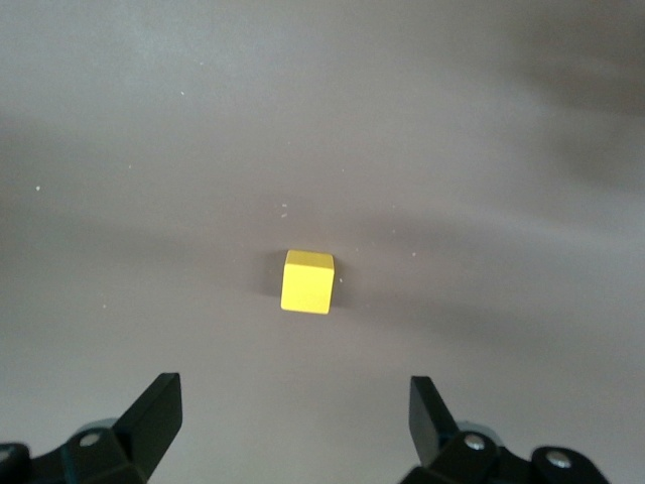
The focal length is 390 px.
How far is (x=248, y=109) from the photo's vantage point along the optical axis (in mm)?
388

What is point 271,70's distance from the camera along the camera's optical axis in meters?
0.377

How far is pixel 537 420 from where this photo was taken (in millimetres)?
492

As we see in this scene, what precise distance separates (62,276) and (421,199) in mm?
413

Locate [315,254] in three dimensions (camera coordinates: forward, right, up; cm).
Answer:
(42.6, -1.0, -1.2)

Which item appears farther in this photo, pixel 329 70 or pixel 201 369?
pixel 201 369

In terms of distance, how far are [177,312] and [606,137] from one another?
49.8 centimetres

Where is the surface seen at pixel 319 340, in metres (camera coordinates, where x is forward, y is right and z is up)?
(0.463, -0.006, -0.115)

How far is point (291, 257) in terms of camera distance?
0.408m

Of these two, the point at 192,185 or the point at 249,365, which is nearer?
the point at 192,185

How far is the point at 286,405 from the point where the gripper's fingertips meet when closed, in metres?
0.360

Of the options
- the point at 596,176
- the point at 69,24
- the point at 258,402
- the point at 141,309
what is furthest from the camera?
the point at 258,402

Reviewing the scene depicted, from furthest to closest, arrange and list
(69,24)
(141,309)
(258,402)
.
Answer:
(258,402)
(141,309)
(69,24)

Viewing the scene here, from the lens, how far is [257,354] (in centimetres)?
47.0

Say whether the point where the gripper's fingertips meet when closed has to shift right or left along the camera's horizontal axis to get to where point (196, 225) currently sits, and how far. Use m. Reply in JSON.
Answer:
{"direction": "left", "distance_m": 0.130}

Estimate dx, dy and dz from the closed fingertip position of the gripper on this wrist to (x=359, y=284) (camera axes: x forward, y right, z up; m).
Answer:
(0.278, 0.050, 0.013)

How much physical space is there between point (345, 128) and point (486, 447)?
0.337 meters

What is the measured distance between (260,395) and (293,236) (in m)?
0.213

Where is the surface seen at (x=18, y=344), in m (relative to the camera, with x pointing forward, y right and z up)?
(0.471, -0.373, -0.123)

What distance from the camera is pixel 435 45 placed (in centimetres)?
36.9

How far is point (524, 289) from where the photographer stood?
44.0 cm

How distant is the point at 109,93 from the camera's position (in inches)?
15.17

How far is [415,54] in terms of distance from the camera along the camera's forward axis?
1.218 feet

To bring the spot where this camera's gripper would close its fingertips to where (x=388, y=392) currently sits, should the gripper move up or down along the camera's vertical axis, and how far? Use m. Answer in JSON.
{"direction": "down", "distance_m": 0.125}

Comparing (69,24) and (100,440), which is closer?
(100,440)

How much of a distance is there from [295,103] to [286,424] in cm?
38.8

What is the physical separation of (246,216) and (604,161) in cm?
37.7
